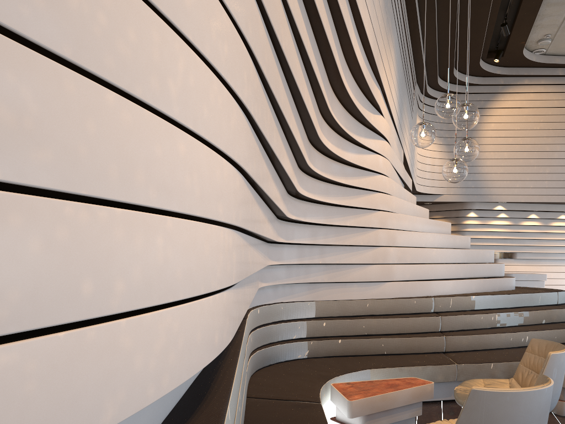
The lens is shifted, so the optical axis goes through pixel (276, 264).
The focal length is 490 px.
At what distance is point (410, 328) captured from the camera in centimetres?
493

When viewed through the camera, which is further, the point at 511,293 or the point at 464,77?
the point at 464,77

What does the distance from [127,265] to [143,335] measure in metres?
0.13

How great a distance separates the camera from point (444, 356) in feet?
15.6

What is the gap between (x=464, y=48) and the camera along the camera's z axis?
1041 centimetres

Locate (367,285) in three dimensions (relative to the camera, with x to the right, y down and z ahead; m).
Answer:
(0.91, 0.21, 4.90)

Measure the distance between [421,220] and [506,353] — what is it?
1.73 metres

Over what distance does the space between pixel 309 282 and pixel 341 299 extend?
43cm

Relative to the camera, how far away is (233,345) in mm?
2364

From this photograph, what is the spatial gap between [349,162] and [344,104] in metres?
0.61

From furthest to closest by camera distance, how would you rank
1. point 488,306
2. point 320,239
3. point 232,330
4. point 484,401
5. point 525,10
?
point 525,10
point 488,306
point 320,239
point 484,401
point 232,330

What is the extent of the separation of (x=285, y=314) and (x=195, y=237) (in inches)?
134

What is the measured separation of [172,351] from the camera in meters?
0.98

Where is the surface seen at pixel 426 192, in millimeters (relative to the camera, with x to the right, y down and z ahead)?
(3722, -1799, 12119)

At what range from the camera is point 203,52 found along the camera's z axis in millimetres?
1081

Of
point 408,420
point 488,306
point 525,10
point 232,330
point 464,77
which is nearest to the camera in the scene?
point 232,330

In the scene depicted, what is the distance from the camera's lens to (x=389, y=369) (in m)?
4.28

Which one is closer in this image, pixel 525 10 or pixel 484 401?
pixel 484 401

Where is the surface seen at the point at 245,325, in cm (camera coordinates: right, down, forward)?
(-20, 38, 304)

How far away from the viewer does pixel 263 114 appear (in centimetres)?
179

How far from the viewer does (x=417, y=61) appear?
385 inches

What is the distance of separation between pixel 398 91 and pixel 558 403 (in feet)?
12.8

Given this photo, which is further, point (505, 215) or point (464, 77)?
point (505, 215)
